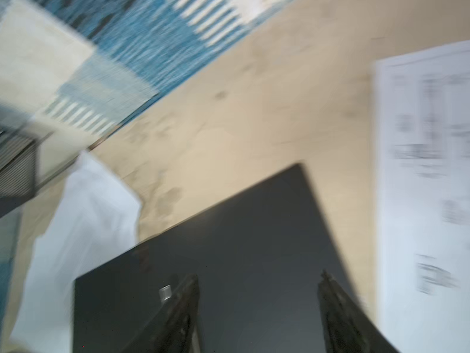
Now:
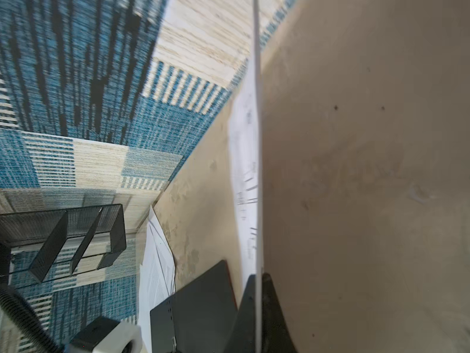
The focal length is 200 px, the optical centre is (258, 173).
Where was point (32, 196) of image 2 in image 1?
out of view
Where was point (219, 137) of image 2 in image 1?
[233, 67]
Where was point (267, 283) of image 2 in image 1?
on the gripper
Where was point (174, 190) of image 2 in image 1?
[136, 129]
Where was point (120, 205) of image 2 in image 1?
[31, 141]
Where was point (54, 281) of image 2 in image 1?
out of view
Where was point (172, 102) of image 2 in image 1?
[184, 13]
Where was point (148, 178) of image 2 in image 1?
[94, 111]
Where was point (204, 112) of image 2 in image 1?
[210, 44]
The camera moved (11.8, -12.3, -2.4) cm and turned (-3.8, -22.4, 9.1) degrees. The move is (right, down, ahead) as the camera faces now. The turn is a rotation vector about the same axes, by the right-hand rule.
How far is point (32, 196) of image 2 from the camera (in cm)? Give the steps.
In image 1: out of view, so can't triangulate
Estimated depth ≈ 48.1 cm
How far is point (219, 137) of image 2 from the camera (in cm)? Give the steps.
In image 1: (233, 67)
Lens distortion: small, but non-square pixels can throw off triangulation
Estimated depth ≈ 32.2 cm
